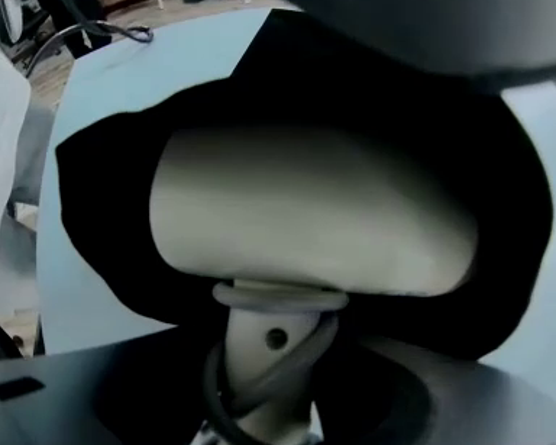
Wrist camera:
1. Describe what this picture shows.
A pale, rounded object with a narrower stem and a grey cord-like loop around it is seen close up against black areas, with a light blue surface behind.
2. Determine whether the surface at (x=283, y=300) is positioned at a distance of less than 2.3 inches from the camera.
Nope.
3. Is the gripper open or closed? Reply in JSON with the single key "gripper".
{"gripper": "open"}
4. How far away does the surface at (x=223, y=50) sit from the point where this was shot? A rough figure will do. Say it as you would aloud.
Eight inches.
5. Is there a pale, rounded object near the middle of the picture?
Yes, there is.
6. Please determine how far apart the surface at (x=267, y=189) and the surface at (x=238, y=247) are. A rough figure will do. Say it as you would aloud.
One inch.
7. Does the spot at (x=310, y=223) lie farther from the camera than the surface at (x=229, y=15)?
Nope.
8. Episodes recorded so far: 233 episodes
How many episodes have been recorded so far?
233 episodes
